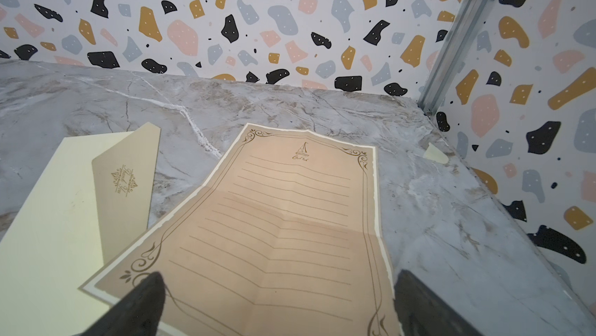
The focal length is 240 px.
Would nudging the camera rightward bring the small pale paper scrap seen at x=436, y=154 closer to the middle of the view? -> yes
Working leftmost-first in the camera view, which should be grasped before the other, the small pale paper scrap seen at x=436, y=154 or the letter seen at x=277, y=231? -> the letter
